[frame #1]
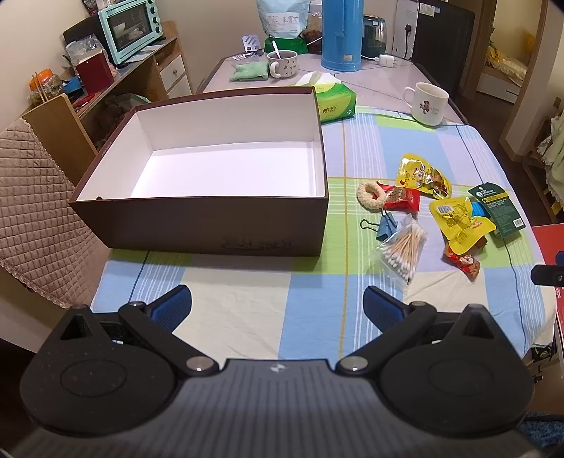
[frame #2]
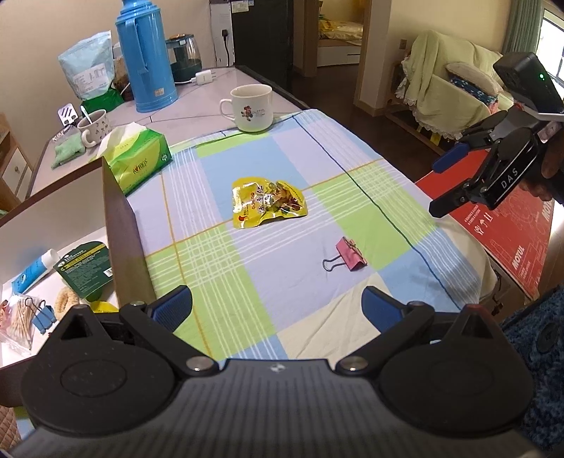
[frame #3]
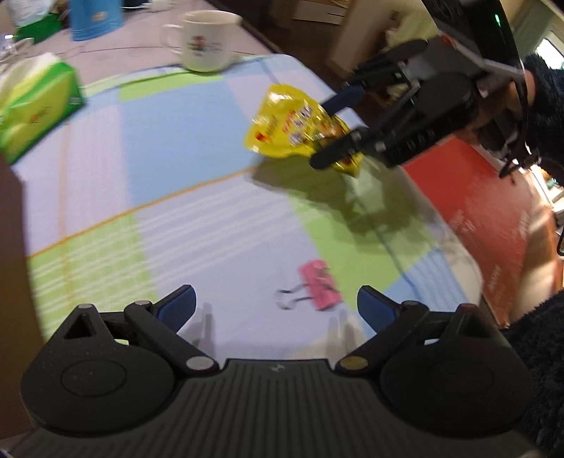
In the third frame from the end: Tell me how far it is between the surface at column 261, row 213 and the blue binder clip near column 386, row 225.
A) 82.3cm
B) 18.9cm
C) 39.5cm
B) 18.9cm
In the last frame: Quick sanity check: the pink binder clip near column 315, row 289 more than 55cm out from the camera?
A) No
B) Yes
A) No
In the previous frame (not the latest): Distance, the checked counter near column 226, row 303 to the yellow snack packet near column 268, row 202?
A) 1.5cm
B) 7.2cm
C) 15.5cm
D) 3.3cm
C) 15.5cm
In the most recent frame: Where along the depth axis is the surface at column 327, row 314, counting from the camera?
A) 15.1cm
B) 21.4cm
B) 21.4cm
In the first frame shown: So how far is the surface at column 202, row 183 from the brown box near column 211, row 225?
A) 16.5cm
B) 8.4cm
A) 16.5cm
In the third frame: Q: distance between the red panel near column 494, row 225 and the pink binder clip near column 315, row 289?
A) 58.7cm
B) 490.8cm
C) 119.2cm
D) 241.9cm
A) 58.7cm
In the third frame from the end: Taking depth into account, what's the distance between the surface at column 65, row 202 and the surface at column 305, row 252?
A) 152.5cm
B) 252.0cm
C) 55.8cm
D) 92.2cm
D) 92.2cm
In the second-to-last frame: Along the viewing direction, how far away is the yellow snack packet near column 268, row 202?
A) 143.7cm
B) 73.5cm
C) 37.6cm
C) 37.6cm
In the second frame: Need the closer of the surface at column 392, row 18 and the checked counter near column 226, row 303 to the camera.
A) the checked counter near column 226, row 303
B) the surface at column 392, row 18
A) the checked counter near column 226, row 303
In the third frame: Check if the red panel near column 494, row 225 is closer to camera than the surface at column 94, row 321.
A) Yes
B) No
B) No
